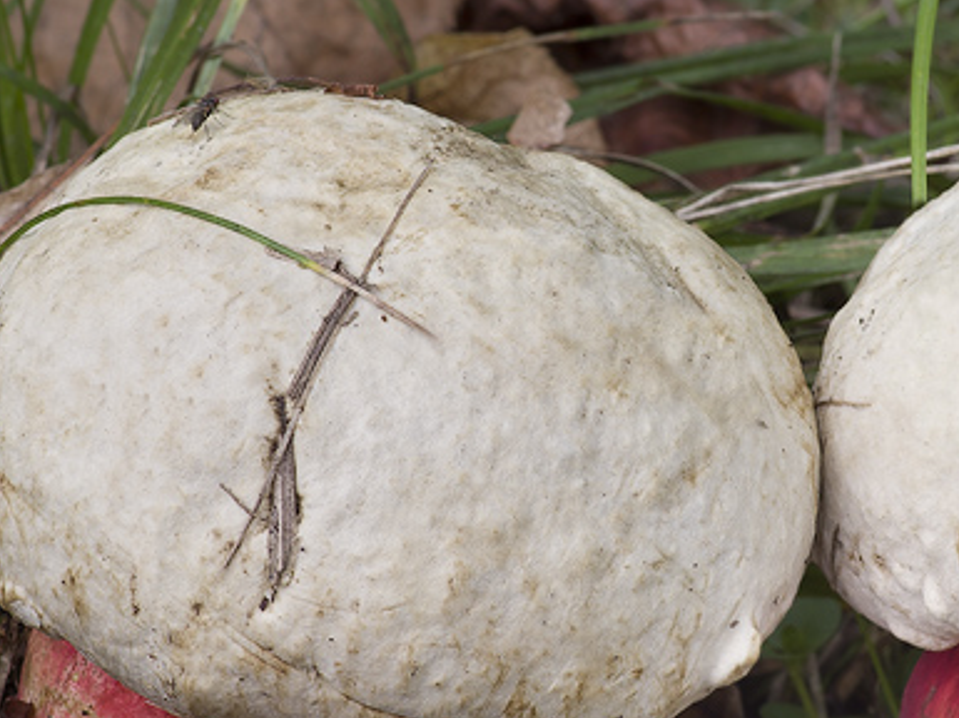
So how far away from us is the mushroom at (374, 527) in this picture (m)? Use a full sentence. The distance from the camera to the mushroom at (374, 527) is 0.292 m.
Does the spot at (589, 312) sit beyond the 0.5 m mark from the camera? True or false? False.
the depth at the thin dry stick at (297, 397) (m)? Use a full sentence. Looking through the camera, the thin dry stick at (297, 397) is about 0.294 m away.
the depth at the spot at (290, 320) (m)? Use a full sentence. Measured from the camera, the spot at (290, 320) is 0.297 m away.
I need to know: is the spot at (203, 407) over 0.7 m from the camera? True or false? False.
